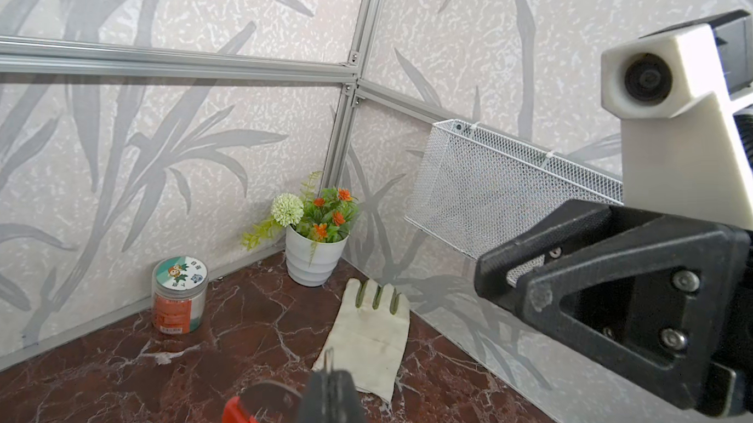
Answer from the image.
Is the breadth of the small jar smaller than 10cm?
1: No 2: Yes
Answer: 2
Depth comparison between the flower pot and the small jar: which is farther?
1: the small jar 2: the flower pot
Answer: 2
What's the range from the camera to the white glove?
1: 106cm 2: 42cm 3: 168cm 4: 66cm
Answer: 4
